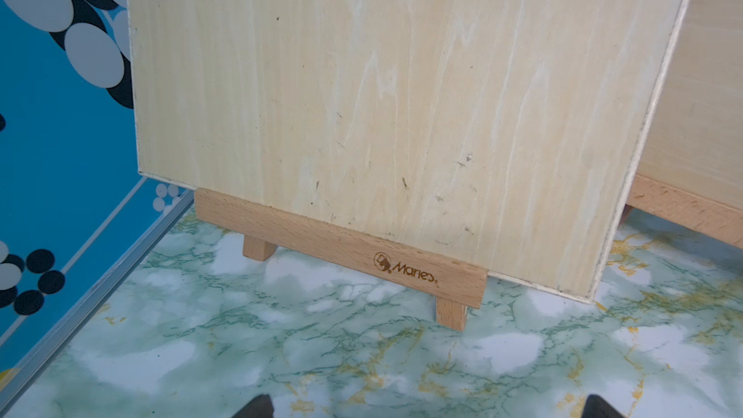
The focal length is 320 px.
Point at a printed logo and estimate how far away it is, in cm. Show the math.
Pixel: (381, 260)
Opposite edges: (374, 258), (424, 280)
Size in the image = sqrt((424 - 374)^2 + (280 - 258)^2) = 55 px
Real size ≈ 3.1 cm
Depth = focal length * real size / size in the image = 320 * 3.1 / 55 = 18.0 cm
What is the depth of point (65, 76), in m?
0.249
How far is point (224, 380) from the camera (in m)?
0.181
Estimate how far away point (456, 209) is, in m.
0.166
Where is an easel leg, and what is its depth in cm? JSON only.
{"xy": [456, 322], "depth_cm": 20.1}
